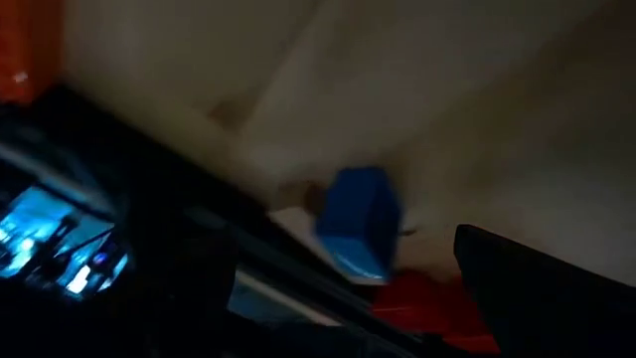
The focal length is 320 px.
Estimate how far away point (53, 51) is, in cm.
12.9
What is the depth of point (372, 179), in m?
0.123
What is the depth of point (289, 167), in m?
0.147
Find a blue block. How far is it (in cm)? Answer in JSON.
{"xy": [361, 217], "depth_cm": 11.5}
